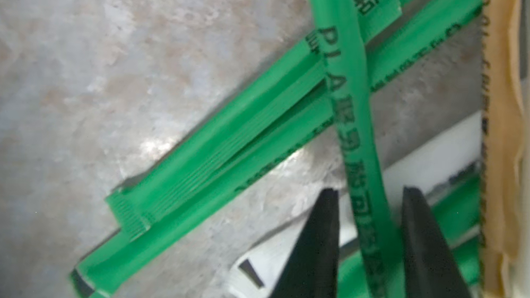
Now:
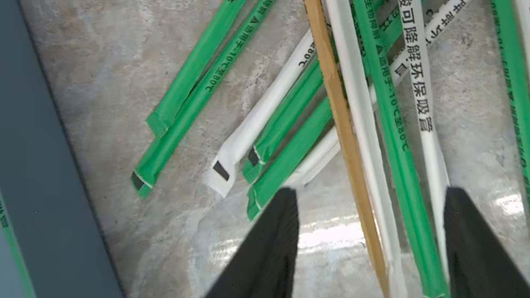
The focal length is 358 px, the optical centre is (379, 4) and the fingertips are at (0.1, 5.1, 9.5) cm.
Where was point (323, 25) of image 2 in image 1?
[510, 153]
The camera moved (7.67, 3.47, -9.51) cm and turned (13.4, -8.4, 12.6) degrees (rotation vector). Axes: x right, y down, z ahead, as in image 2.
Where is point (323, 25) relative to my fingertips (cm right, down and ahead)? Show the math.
Same point in image 1: (510, 153)
Lens distortion: small
With the camera's turn undone = (510, 153) rotated by (-13.4, 8.4, -12.6) degrees = (644, 233)
Disparity in x = 644 - 323 = 321 px
Pixels from centre = 644 - 379 = 265 px
Depth = (focal length * move right - pixels from centre * move ahead) / disparity = (358 * 7.67 - 265 * (-9.51)) / 321 = (2745.86 - (-2520.15)) / 321 = 5266.01 / 321 = 16.4 cm
Right of the camera = (x - centre x) * depth / focal length = (323 - 379) * 16.4 / 358 = -2.6 cm
Down from the camera = (y - centre y) * depth / focal length = (25 - 4) * 16.4 / 358 = 1.0 cm
From the fingertips = (right, down, depth) - fingertips = (-2.6, 1.0, 16.4) - (0.1, 5.1, 9.5) = (-2.7, -4.1, 6.9) cm
Between the fingers? no
